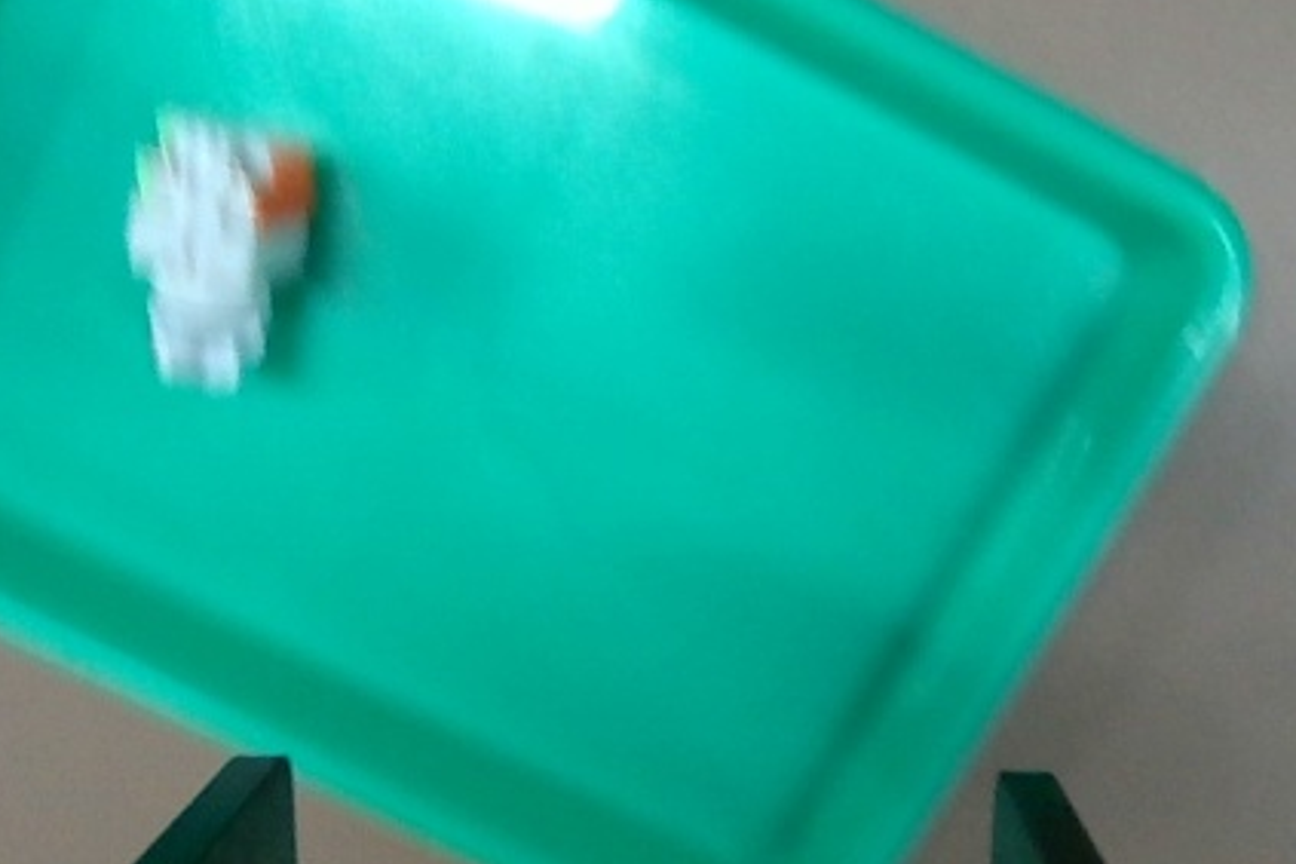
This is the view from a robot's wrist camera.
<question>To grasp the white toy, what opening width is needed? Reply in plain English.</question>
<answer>Maybe 0.044 metres.</answer>
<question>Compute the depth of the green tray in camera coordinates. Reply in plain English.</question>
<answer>That's 0.328 metres.</answer>
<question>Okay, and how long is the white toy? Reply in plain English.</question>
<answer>0.068 metres, roughly.</answer>
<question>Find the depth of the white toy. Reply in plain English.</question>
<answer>0.282 metres, roughly.</answer>
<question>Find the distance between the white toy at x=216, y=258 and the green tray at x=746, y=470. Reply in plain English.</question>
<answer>Estimated: 0.145 metres.</answer>
